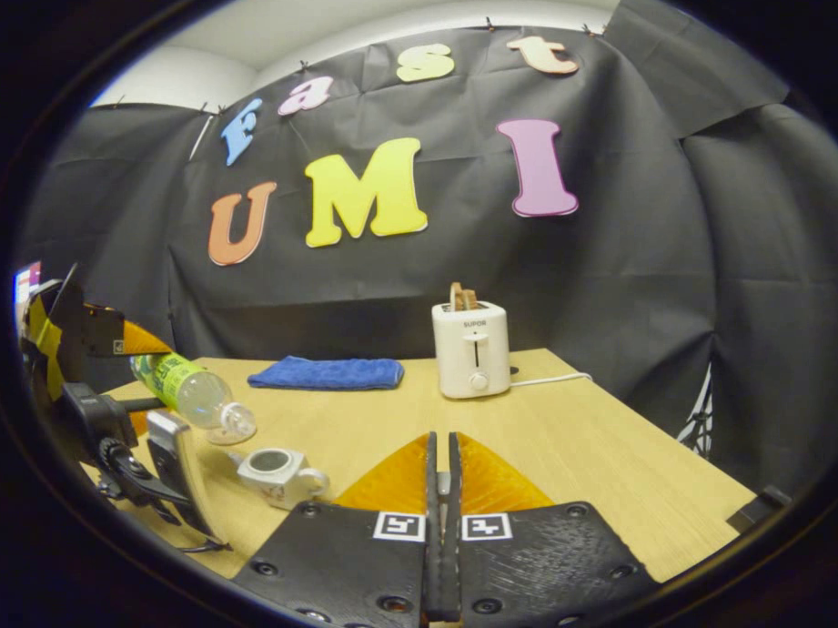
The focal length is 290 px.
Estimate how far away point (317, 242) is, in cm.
74.0
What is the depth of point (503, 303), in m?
0.702
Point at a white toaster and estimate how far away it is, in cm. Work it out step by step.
Location: (470, 335)
Opposite edges: (436, 352), (507, 347)
Size in the image = sqrt((507 - 436)^2 + (352 - 347)^2) = 71 px
True size ≈ 12.0 cm
Depth = focal length * true size / size in the image = 290 * 12.0 / 71 = 49.0 cm
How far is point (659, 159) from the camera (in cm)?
52.2
